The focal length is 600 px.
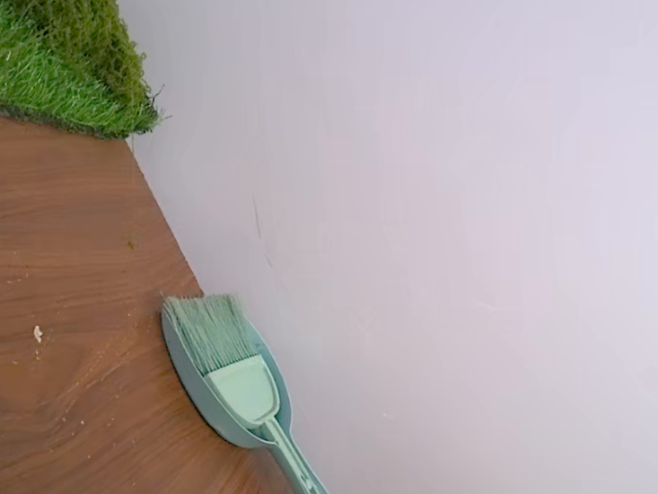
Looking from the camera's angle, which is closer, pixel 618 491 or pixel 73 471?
pixel 73 471

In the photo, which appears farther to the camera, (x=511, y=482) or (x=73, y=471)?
(x=511, y=482)

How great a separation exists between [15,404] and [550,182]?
1.312ft

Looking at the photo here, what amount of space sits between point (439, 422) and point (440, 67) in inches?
10.34

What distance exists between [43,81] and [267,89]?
177 mm

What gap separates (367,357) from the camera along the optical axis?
0.54m

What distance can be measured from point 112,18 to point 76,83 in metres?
0.06

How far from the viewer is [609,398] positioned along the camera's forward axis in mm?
500

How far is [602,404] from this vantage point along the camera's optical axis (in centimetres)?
50.1

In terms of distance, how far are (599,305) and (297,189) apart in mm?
249

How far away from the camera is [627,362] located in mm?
495

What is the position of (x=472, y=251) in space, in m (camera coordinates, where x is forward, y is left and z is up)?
(0.513, -0.110, -0.010)

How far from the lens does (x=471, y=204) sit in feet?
1.68

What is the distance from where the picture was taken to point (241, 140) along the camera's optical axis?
54.3 centimetres

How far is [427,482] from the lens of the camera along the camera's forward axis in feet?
1.76

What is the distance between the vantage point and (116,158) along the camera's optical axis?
1.722 ft

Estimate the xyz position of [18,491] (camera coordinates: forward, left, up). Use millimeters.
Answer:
(261, 152, -110)

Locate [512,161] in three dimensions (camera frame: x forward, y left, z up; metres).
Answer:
(0.502, -0.131, 0.052)

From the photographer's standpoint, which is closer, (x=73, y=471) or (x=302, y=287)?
(x=73, y=471)

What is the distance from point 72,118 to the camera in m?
0.47

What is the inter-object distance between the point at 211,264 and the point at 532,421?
12.01 inches
